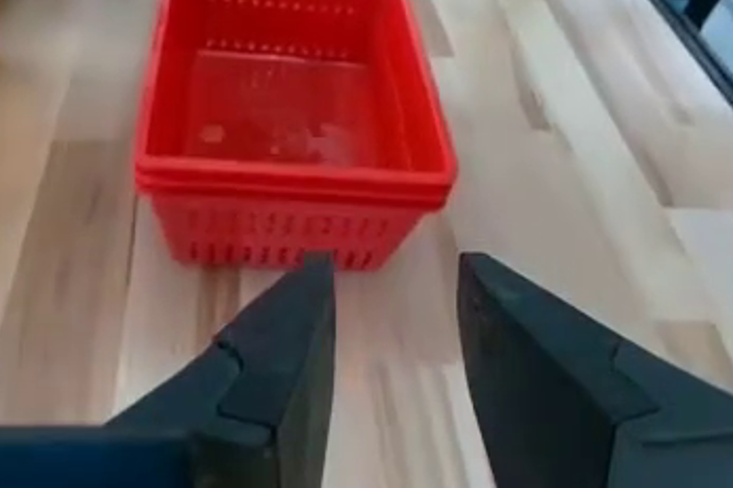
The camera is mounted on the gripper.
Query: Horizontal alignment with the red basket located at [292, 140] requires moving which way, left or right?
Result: left
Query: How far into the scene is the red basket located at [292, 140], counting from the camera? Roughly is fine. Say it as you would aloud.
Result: thirty-four centimetres
